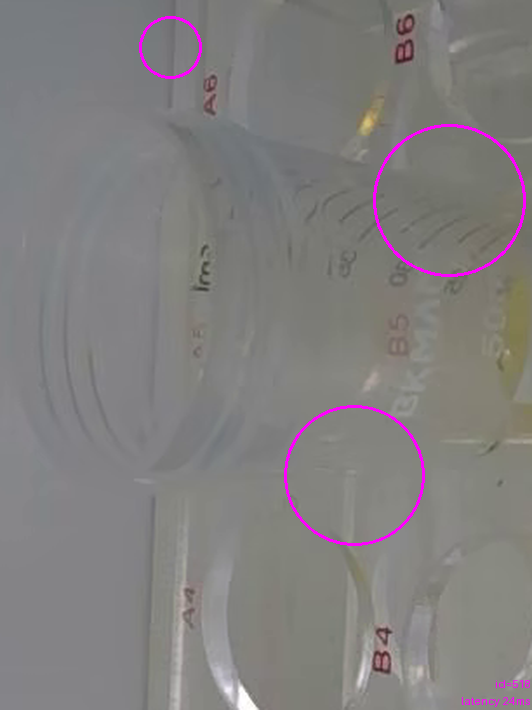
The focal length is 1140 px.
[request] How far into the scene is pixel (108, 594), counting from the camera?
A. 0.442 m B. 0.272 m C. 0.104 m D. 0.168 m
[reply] B
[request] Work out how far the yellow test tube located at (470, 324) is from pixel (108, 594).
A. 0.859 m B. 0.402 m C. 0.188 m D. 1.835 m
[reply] C
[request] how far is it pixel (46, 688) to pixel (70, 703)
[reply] 0.008 m
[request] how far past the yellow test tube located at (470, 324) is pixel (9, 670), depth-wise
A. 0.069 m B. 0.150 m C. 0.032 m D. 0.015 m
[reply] B
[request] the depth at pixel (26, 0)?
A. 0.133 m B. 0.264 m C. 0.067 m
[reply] B
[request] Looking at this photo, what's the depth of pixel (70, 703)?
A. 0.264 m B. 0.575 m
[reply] A
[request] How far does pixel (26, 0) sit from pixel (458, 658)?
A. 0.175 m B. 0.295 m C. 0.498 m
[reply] A
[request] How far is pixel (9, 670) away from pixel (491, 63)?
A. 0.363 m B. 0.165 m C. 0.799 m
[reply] B
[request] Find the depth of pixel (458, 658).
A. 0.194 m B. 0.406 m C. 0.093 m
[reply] A
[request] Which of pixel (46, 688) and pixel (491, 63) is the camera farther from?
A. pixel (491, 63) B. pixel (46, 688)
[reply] B
